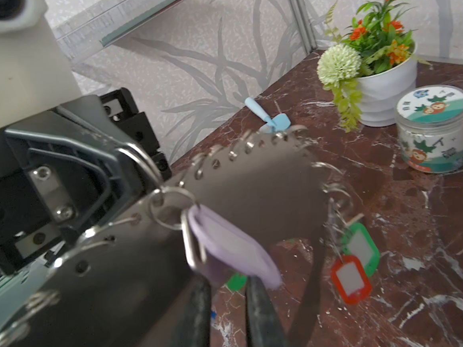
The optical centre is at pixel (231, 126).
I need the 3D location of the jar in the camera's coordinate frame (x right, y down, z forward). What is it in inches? (10.6, -0.9, 13.7)
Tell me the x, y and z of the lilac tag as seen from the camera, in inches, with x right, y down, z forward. (0.0, 1.3, 3.5)
